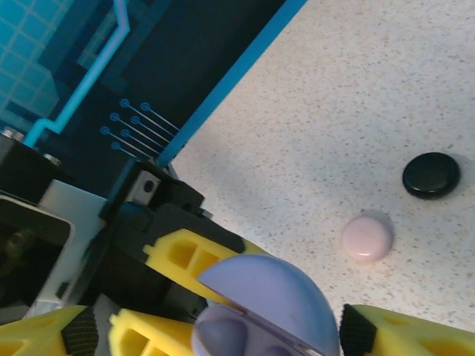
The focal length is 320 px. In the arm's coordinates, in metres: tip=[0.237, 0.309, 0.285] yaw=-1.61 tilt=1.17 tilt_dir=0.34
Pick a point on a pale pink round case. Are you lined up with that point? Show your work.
Pale pink round case: at (366, 237)
Spot straight below the gripper: (231, 324)
Gap right in the picture ≈ -0.016 m, ignoring height (the point only appears right of the landing spot because of the viewpoint)
Gap up in the picture ≈ 0.123 m
Picture right, in the arm's axes = (cos(yaw), sin(yaw)) = (cos(-1.61), sin(-1.61)) = (-0.039, -0.999)
Picture up, in the arm's axes = (-sin(yaw), cos(yaw)) = (0.999, -0.039)
Move = gap right · picture right + gap up · picture up = -0.016 · (-0.039, -0.999) + 0.123 · (0.999, -0.039) = (0.124, 0.011) m
Target = tip + move = (0.237, 0.309) + (0.124, 0.011) = (0.361, 0.320) m
Length of the move = √(0.124² + 0.011²) = 0.124 m
Lined up (within 0.02 m)? 0.124 ≥ 0.02, so no
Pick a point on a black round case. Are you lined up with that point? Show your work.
Black round case: at (430, 175)
Spot straight below the gripper: (231, 324)
Gap right in the picture ≈ 0.058 m
Gap up in the picture ≈ 0.166 m
Picture right, in the arm's axes = (cos(yaw), sin(yaw)) = (cos(-1.61), sin(-1.61)) = (-0.039, -0.999)
Picture up, in the arm's axes = (-sin(yaw), cos(yaw)) = (0.999, -0.039)
Move = gap right · picture right + gap up · picture up = 0.058 · (-0.039, -0.999) + 0.166 · (0.999, -0.039) = (0.164, -0.064) m
Target = tip + move = (0.237, 0.309) + (0.164, -0.064) = (0.401, 0.245) m
Length of the move = √(0.164² + (-0.064)²) = 0.176 m
Lined up (within 0.02 m)? 0.176 ≥ 0.02, so no
